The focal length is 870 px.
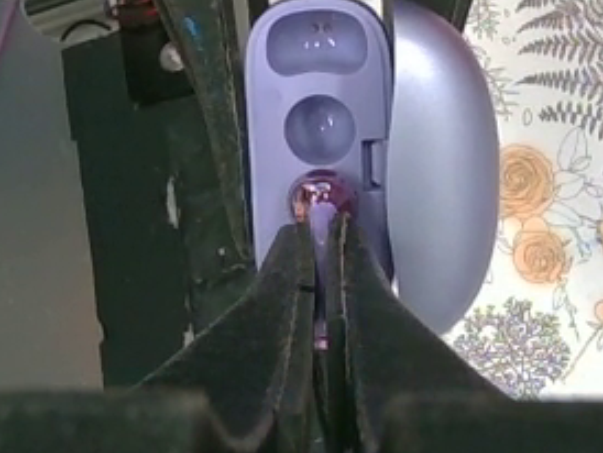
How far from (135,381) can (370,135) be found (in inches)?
14.29

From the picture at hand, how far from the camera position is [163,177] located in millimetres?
513

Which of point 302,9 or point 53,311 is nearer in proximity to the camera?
point 302,9

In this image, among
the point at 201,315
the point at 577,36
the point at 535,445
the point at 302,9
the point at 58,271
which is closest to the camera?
the point at 535,445

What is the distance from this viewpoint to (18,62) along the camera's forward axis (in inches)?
22.03

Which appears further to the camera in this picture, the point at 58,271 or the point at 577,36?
the point at 58,271

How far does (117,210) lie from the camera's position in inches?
20.35

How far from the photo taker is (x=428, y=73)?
13.8cm

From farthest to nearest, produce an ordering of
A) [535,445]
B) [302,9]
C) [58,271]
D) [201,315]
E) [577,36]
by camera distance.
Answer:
[58,271]
[201,315]
[577,36]
[302,9]
[535,445]

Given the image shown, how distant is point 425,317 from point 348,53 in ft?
0.165

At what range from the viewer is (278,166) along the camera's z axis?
164 millimetres

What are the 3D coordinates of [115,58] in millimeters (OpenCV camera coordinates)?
(-116, -106, 539)

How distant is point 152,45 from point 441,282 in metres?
0.418

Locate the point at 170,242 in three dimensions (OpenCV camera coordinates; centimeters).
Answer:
(-7.5, 0.9, 50.3)

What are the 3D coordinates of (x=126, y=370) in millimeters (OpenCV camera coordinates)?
(-97, 79, 495)

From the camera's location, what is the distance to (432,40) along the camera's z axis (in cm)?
13.9

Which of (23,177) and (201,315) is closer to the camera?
(201,315)

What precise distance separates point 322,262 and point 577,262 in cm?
33.6

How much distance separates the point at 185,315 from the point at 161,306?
16 millimetres

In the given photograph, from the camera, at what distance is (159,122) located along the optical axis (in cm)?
52.1

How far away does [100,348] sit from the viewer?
0.502 meters

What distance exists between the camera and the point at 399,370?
86mm

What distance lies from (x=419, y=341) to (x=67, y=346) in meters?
0.443
